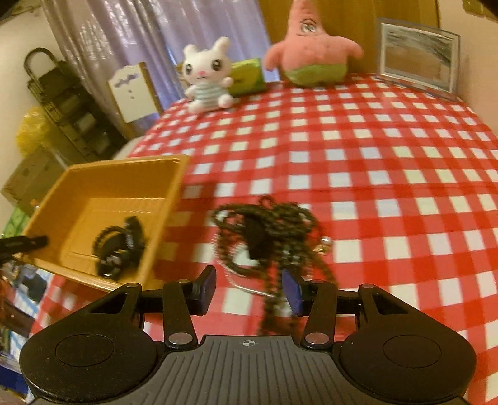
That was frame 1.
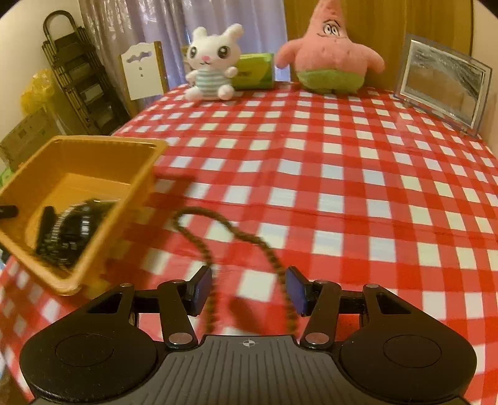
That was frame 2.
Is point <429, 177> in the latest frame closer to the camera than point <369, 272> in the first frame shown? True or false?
False.
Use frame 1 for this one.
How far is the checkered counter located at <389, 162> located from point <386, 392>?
319 millimeters.
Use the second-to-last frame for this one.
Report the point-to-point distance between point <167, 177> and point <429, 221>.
357 millimeters.
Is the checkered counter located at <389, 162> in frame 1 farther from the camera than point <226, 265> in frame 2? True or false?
True.
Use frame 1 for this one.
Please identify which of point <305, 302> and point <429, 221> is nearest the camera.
Point <305, 302>.
